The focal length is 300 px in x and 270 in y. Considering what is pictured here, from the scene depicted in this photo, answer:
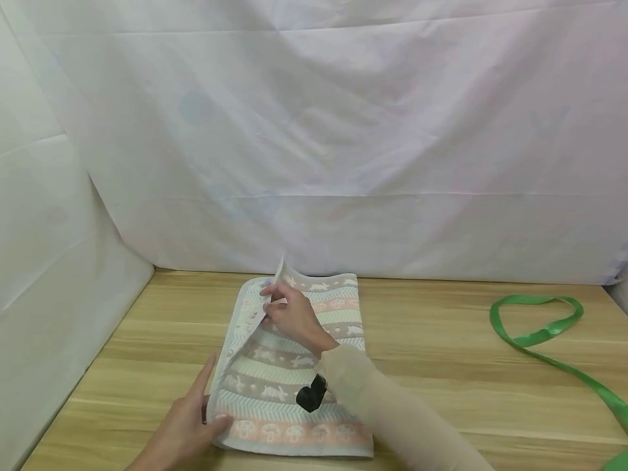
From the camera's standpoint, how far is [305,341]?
1.431 feet

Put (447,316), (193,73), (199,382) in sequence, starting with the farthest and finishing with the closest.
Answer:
(447,316) > (193,73) > (199,382)

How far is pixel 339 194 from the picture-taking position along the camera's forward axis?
59.0 cm

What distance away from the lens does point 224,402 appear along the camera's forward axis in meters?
0.441

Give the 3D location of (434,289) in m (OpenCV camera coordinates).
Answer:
(0.261, 0.131, 0.675)

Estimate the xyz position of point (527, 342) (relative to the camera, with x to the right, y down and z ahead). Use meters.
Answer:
(0.380, 0.211, 0.558)

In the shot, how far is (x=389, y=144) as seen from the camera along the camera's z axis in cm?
53.3

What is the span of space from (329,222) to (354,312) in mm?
203

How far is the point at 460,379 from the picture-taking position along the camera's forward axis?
50.8 cm

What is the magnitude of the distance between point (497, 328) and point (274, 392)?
425 millimetres

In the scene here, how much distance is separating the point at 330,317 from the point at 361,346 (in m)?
0.083

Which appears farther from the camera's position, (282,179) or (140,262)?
(140,262)

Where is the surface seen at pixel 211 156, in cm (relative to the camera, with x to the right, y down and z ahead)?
(-18.9, -16.1, 55.1)

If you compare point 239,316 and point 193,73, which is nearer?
point 193,73

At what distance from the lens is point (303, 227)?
638mm

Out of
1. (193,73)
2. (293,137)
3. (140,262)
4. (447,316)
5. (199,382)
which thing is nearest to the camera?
(199,382)

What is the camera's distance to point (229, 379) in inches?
18.02

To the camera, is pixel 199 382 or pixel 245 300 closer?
pixel 199 382

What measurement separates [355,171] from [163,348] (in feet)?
1.694

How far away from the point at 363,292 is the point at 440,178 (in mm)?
304

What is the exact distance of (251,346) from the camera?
19.88 inches

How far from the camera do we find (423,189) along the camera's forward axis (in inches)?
22.52

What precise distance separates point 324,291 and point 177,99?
1.579 feet
